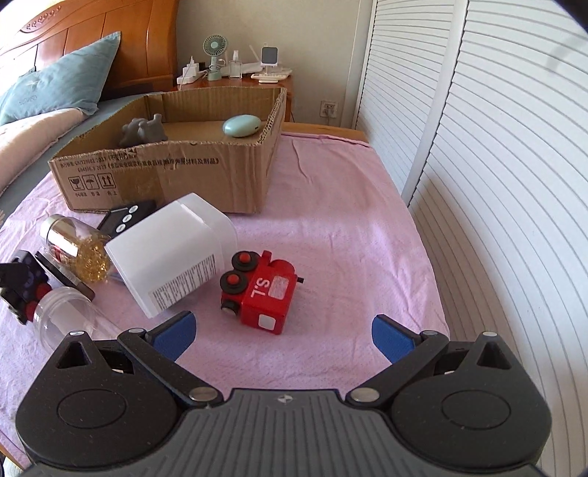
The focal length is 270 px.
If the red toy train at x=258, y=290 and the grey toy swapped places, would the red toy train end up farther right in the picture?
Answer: no
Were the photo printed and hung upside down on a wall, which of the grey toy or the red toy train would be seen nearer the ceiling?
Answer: the red toy train
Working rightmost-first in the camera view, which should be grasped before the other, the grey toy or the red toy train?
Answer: the red toy train
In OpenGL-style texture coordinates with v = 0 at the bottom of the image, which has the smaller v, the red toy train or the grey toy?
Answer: the red toy train
